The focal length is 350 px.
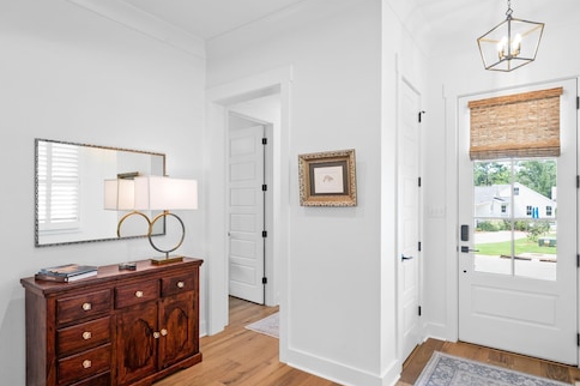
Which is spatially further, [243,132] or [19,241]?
[243,132]

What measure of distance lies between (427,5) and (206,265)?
3.00 metres

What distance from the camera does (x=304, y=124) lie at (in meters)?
2.81

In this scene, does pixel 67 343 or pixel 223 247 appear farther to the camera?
pixel 223 247

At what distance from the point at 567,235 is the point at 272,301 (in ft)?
10.2

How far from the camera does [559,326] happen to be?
2.89 metres

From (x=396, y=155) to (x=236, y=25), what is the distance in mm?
1821

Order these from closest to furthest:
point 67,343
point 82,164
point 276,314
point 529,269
point 67,343 → point 82,164 → point 529,269 → point 276,314

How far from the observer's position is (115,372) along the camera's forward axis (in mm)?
2323

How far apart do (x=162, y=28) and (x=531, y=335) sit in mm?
4135

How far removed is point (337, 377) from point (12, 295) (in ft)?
7.37

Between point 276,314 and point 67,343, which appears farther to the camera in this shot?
point 276,314

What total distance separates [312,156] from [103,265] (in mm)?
1796

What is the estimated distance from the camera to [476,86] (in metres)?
3.24

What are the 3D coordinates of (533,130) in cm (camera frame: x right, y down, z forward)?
(206, -53, 298)

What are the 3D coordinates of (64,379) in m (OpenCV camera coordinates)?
(-1.33, 1.09, 2.07)

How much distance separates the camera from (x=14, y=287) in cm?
223

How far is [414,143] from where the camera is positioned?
3221mm

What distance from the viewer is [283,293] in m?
2.91

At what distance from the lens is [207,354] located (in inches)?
120

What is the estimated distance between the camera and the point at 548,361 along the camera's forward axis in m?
2.93

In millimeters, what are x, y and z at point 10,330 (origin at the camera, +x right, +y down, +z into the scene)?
(-1747, 856, 2201)

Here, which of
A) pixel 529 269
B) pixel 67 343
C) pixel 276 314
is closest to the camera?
pixel 67 343
